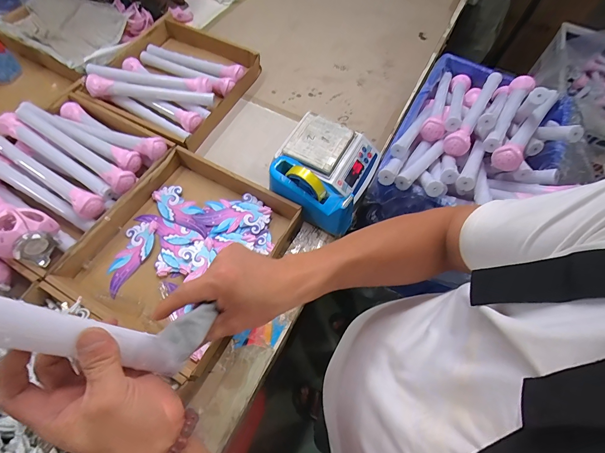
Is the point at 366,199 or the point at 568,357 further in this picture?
the point at 366,199

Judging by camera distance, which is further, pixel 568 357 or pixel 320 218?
pixel 320 218

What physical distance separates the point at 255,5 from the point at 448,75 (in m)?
0.727

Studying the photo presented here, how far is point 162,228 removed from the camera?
26.68 inches

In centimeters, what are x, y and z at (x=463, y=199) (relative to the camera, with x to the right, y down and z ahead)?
(34.6, -5.7, 65.0)

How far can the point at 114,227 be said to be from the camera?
0.644m

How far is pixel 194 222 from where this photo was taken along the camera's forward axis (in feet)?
2.226

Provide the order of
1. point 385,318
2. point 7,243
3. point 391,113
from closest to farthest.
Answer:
1. point 385,318
2. point 7,243
3. point 391,113

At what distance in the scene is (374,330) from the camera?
1.186 feet

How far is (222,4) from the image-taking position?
44.45 inches

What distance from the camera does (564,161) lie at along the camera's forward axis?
723 mm

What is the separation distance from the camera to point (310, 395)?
3.825 feet

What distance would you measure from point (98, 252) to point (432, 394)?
0.685 m

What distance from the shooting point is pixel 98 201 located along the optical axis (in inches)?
25.15

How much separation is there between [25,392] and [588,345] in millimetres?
353

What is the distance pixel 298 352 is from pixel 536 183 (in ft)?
3.132

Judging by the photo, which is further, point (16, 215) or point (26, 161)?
point (26, 161)

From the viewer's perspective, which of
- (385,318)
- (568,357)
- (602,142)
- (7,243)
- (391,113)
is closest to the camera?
(568,357)

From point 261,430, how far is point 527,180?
113.6 cm

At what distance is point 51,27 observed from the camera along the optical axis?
0.929m

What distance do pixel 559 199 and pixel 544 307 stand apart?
0.321ft

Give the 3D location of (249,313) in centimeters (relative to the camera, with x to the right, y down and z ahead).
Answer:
(-4.6, 7.5, 25.9)

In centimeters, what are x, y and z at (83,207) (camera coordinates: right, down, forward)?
(-44.6, -3.9, 61.6)
